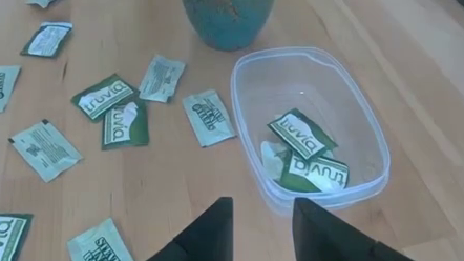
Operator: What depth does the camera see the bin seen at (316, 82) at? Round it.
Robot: About 0.32m from the camera.
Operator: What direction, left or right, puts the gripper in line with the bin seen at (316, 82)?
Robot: From what I can see, right.
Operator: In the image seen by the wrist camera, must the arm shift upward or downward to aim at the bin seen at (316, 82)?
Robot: Shift up.
